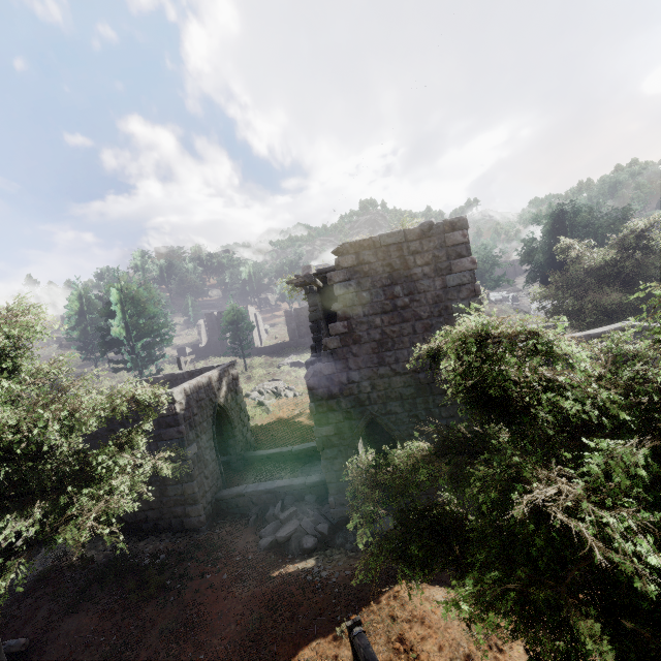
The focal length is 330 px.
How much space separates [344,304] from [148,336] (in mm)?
22091

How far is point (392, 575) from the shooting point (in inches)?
350

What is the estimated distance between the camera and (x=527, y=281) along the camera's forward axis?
89.0 ft

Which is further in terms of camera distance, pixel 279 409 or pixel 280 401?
pixel 280 401

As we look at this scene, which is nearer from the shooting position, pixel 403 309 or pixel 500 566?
pixel 500 566

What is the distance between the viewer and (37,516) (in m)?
6.21

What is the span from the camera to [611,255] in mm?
18625

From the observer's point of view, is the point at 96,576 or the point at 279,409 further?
the point at 279,409

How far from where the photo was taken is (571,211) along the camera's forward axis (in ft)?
96.6

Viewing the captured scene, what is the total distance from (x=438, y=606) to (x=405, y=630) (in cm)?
96

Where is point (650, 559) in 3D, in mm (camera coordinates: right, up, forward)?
(2082, -1490, 2152)

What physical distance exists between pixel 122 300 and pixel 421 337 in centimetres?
2519

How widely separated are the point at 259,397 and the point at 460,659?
830 inches

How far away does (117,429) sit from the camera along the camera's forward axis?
39.1 feet

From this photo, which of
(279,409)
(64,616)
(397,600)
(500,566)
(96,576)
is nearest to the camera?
(500,566)

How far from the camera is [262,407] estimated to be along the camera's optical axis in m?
23.6

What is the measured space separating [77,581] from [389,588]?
9278mm

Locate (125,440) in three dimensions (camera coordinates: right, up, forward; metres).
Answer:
(-4.67, -2.51, 7.54)

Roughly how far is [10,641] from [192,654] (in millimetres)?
4612

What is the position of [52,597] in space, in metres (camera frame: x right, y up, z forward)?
(-7.93, -7.60, 9.41)

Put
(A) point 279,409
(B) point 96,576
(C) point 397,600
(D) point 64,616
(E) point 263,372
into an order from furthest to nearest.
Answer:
(E) point 263,372 > (A) point 279,409 > (B) point 96,576 > (D) point 64,616 > (C) point 397,600

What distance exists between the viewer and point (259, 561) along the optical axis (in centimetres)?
1026

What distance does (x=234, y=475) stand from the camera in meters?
15.4
